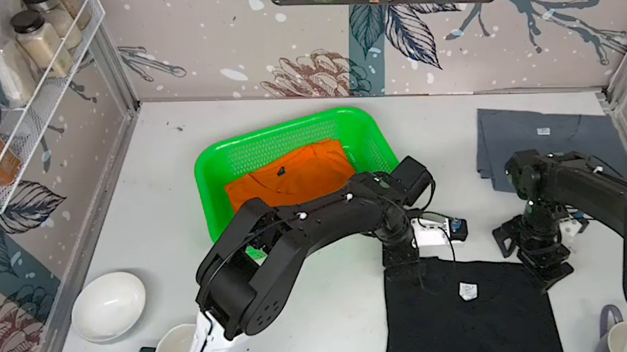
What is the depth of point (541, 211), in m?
0.788
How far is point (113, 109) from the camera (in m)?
1.240
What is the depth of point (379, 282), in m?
0.927
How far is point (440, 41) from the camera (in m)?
1.205
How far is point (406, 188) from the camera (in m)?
0.792
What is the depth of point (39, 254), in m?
0.934
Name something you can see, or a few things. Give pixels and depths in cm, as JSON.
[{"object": "white wire rack", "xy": [28, 22], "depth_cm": 75.7}]
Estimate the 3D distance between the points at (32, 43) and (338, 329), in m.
0.669
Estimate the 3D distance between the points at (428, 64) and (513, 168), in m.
0.450
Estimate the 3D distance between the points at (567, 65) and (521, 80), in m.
0.112
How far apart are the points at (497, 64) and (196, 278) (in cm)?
91.8
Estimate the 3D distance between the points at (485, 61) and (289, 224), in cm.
82.3
